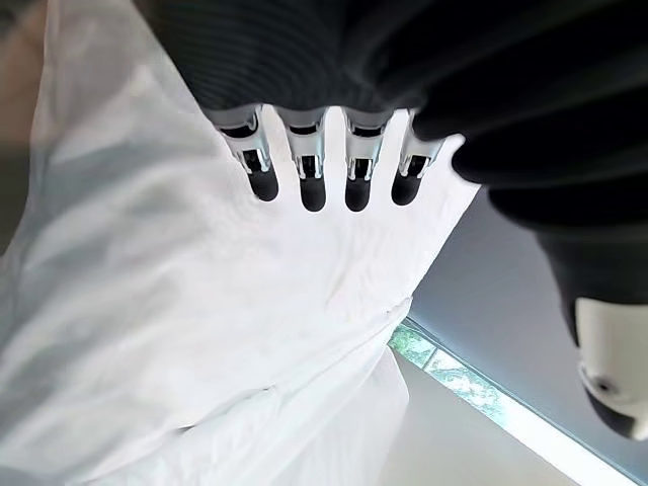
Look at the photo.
- Which is nearer to the camera, would you say: the spot at x=244, y=460 or the spot at x=9, y=29?
a. the spot at x=244, y=460
b. the spot at x=9, y=29
- b. the spot at x=9, y=29
- The spot at x=244, y=460 from the spot at x=103, y=161, distance?
a. 184 mm
b. 370 mm
- b. 370 mm
- Give the 3D distance separating the spot at x=467, y=131 and the spot at x=292, y=136.
a. 35 mm
b. 164 mm
c. 75 mm
d. 16 mm
- c. 75 mm
- Which is more close to camera, the spot at x=109, y=18 or the spot at x=372, y=217?
a. the spot at x=372, y=217
b. the spot at x=109, y=18
- b. the spot at x=109, y=18
- how far between the spot at x=9, y=29 and the spot at x=372, y=217
a. 1580 mm
b. 193 mm
c. 389 mm
d. 783 mm
- c. 389 mm
- Give the depth of the spot at x=467, y=131 relative to the camera.
a. 45 mm
b. 32 mm
c. 64 mm
d. 23 mm
- c. 64 mm
- Is the spot at x=292, y=136 located more distant from the camera compared to the spot at x=103, y=161?
a. No
b. Yes
- a. No
